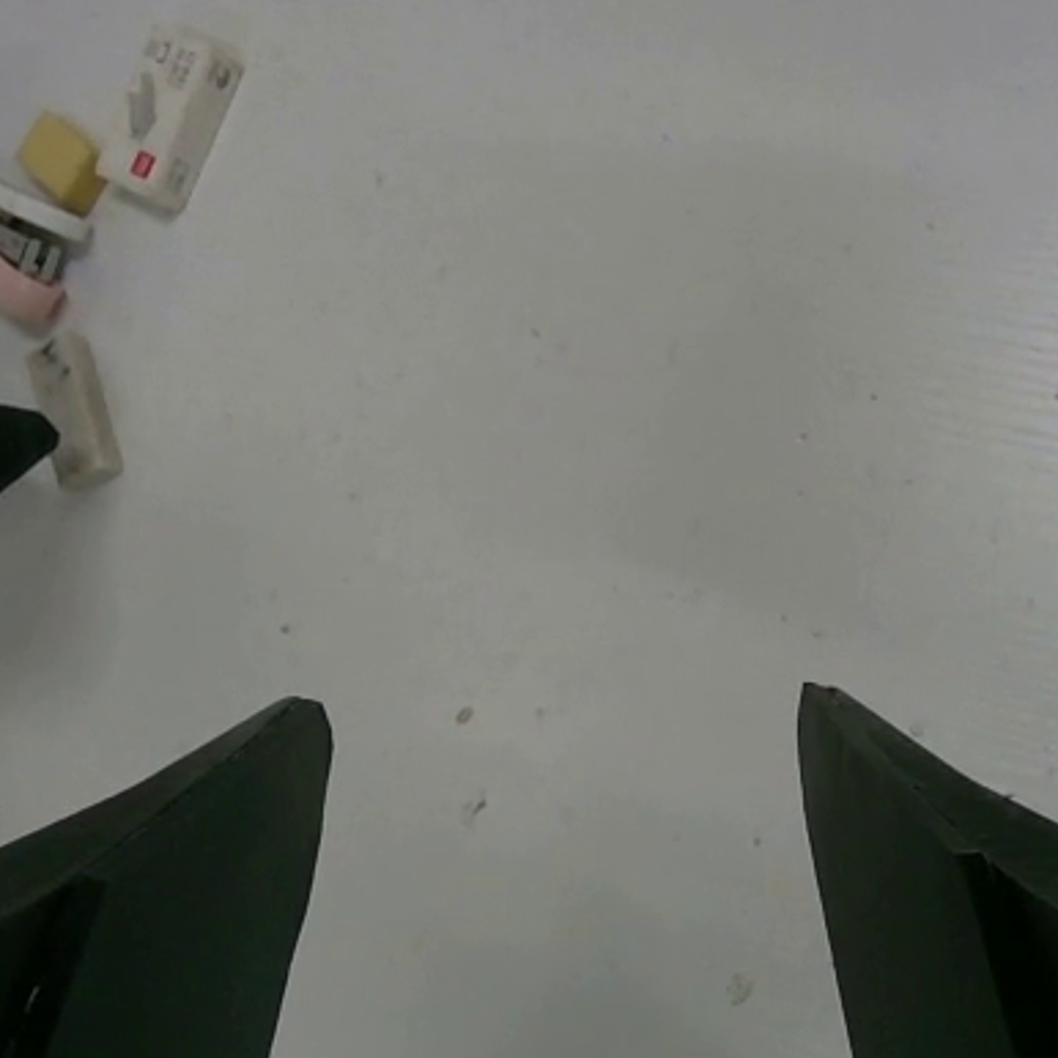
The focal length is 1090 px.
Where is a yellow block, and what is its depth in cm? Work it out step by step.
Pixel: (56, 154)
Edge pixels: (29, 131), (100, 192)
Apparent span = √((100 − 29)² + (192 − 131)²) = 94 px
Real span ≈ 3.5 cm
Distance = focal length × real span ÷ apparent span = 1090 × 3.5 ÷ 94 = 40.6 cm
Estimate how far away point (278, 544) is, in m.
0.351
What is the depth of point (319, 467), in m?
0.347
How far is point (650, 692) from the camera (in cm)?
30.1
